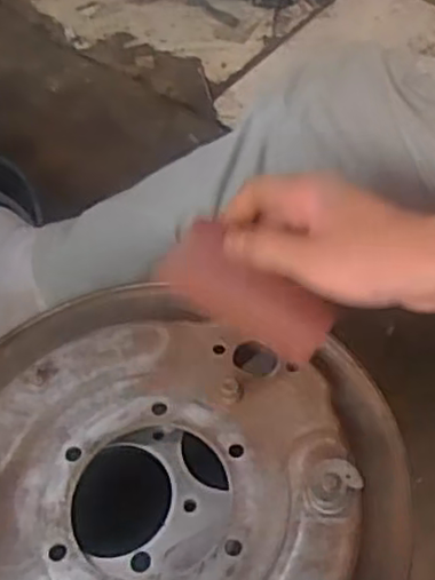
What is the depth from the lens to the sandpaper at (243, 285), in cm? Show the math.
Edge pixels: (176, 244), (316, 349)
Physical size across the view: about 10.1 cm
Size in the image = sqrt((316 - 176)^2 + (349 - 244)^2) = 175 px
Focal length: about 730 px
Depth = focal length * physical size / size in the image = 730 * 10.1 / 175 = 42.1 cm
